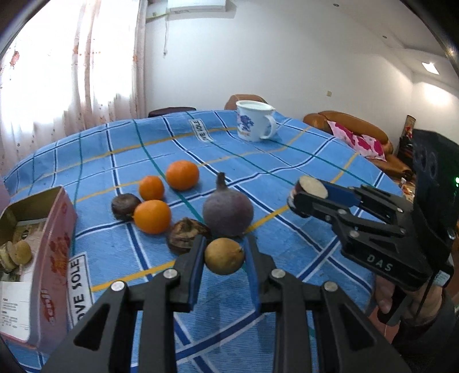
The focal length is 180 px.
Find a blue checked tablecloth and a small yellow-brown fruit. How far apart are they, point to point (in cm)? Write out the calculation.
Blue checked tablecloth: at (287, 161), depth ≈ 35.5 cm
Small yellow-brown fruit: at (224, 255), depth ≈ 10.2 cm
Gap across the image ≈ 17.5 cm
Depth gap = 35.5 - 10.2 = 25.3 cm
Distance = √(gap across the image² + depth gap²) = √(17.5² + 25.3²) = 30.8 cm
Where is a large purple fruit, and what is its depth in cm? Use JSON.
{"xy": [228, 212], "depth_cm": 15.3}
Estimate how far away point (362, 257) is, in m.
0.083
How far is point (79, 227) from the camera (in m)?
0.161
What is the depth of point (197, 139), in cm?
41.8
